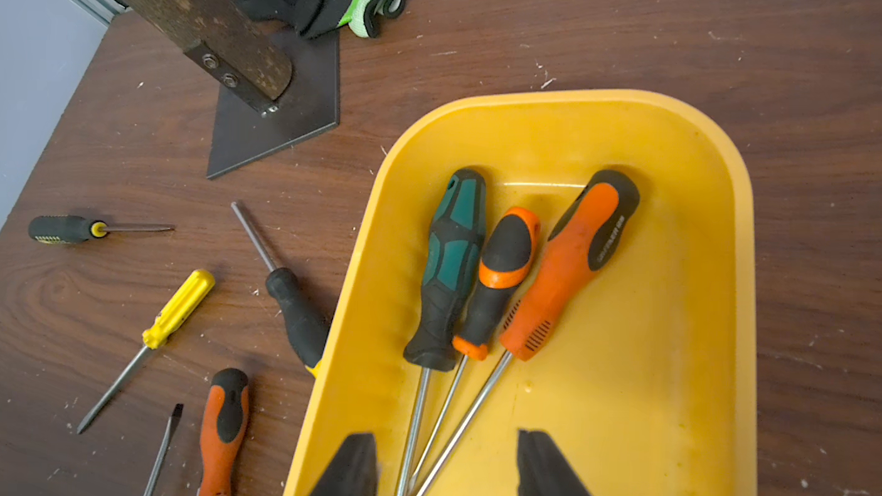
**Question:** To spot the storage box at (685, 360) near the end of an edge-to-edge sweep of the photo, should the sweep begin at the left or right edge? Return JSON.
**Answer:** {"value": "left"}

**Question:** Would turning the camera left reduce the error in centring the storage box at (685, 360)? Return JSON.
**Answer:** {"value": "no"}

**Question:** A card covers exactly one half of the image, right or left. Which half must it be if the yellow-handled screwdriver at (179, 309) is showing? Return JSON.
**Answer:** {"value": "right"}

